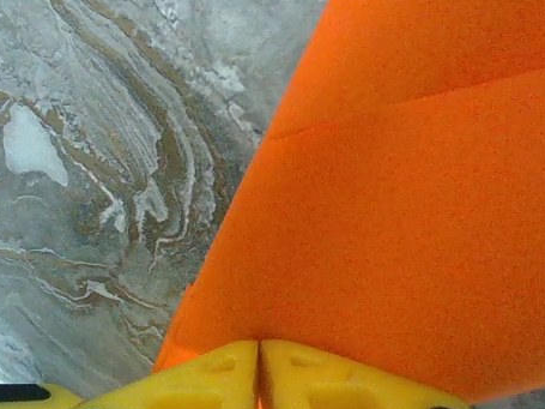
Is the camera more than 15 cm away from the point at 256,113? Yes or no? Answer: no
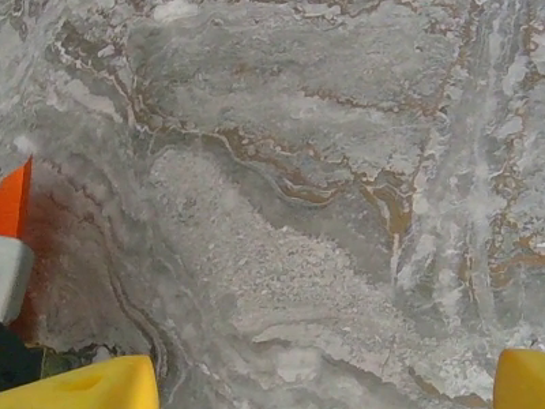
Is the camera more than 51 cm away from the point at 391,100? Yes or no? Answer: no
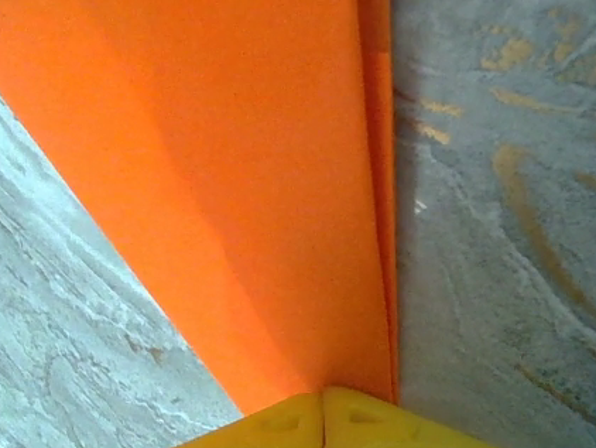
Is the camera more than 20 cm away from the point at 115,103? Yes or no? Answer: no
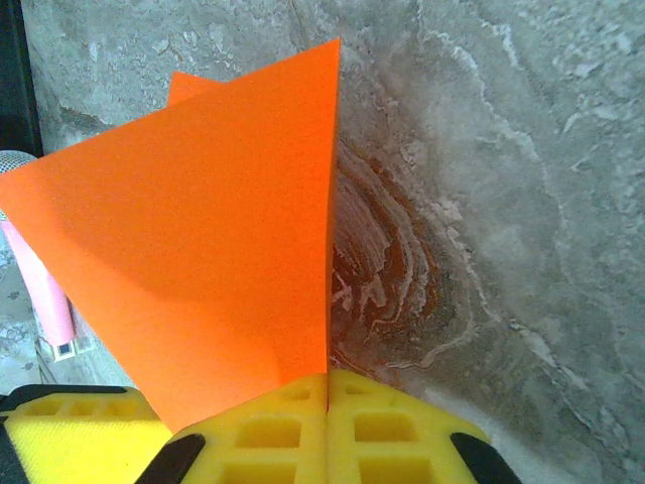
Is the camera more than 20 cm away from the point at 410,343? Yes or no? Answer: no
